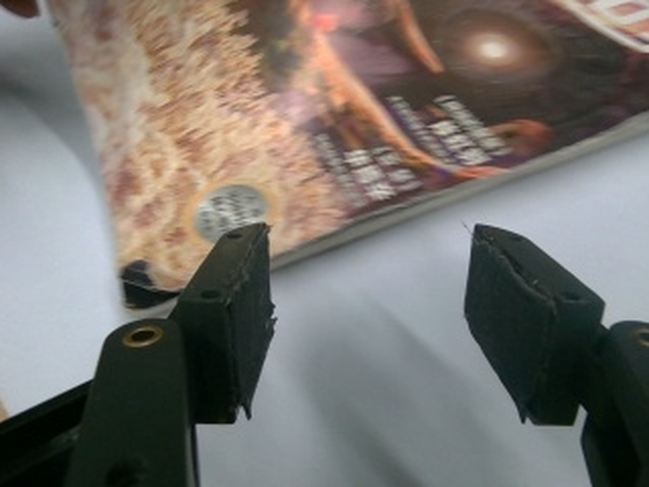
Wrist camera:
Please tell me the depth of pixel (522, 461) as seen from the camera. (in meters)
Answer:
Estimated at 0.105 meters.
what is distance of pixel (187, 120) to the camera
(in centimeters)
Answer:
That's 16.8 centimeters.
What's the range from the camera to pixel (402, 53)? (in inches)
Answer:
Close to 7.1 inches.
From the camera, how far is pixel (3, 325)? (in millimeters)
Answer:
134 millimeters.
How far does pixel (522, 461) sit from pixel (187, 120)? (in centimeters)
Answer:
The distance is about 15.5 centimeters.
